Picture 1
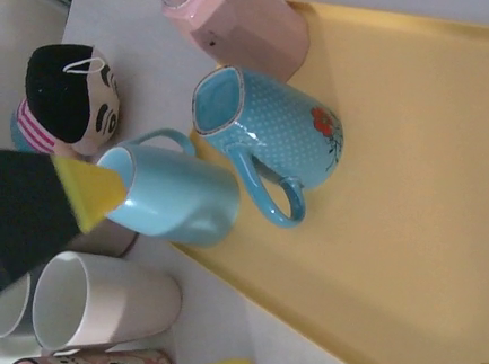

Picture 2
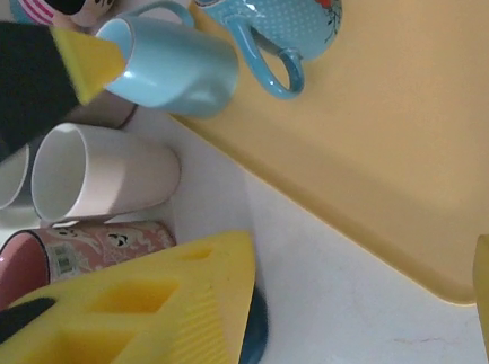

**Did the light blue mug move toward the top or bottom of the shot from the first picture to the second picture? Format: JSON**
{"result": "top"}

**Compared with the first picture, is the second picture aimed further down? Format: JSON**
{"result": "yes"}

